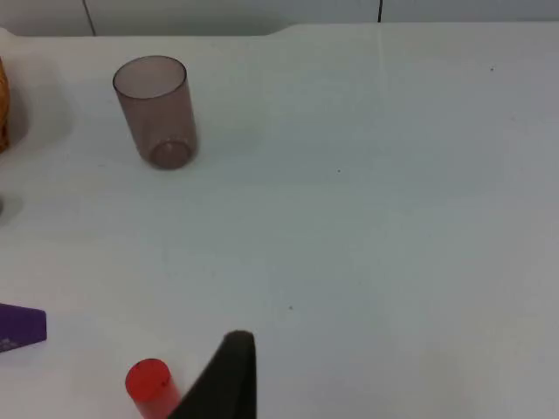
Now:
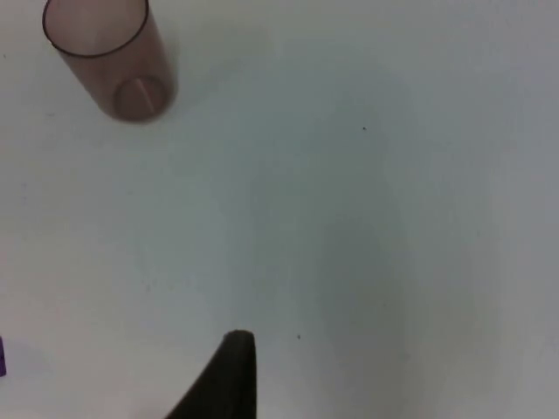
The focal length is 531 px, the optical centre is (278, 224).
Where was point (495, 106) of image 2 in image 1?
[437, 160]
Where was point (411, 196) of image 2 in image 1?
[377, 216]
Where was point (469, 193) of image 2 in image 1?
[421, 213]
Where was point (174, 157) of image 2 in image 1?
[194, 192]
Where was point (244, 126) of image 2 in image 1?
[248, 173]
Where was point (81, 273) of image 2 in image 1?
[115, 268]
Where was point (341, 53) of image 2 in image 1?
[321, 130]
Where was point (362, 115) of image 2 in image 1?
[337, 166]
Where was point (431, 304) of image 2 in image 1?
[396, 285]
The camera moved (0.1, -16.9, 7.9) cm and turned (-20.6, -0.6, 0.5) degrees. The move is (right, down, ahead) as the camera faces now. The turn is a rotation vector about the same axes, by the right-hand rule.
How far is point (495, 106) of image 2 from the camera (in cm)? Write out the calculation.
Match in image 1: (437, 160)
Lens distortion: small
Corrected for the turn = (437, 160) rotated by (20.6, 0.6, -0.5) degrees = (461, -54)
Parallax in y = -54 - 106 = -160 px
Pixels from centre = -54 - 224 = -278 px
Depth = (focal length * move down - pixels from centre * move ahead) / parallax = (531 * (-16.9) - (-278) * 7.9) / (-160) = (-8973.9 - (-2196.2)) / (-160) = -6777.7 / (-160) = 42.4 cm
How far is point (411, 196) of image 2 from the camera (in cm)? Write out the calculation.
Match in image 1: (377, 216)
Lens distortion: small
Corrected for the turn = (377, 216) rotated by (20.6, 0.6, -0.5) degrees = (389, 14)
Parallax in y = 14 - 196 = -182 px
Pixels from centre = 14 - 224 = -210 px
Depth = (focal length * move down - pixels from centre * move ahead) / parallax = (531 * (-16.9) - (-210) * 7.9) / (-182) = (-8973.9 - (-1659)) / (-182) = -7314.9 / (-182) = 40.2 cm
